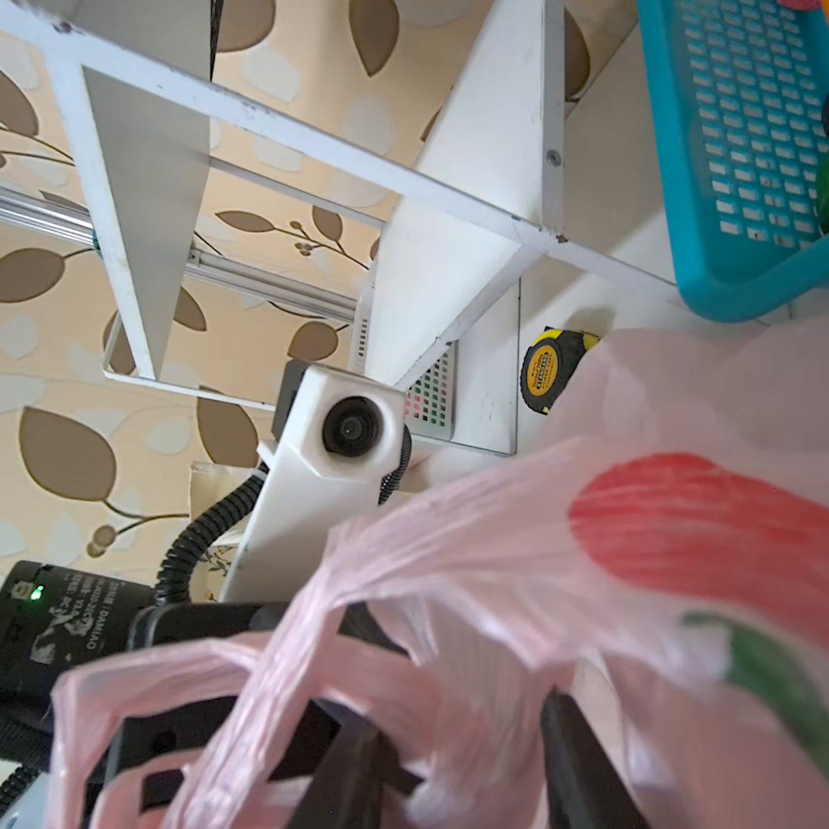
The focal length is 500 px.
left or right for the tape measure
Answer in a sentence.

That's right.

What's the distance between the gripper's fingertips and the teal basket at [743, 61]? No need to be exact. Tell me briefly.

Around 32 centimetres to the teal basket.

Forward gap along the gripper's pointing direction between gripper tips and the tape measure? No need to be exact. Tell me briefly.

Around 34 centimetres to go.

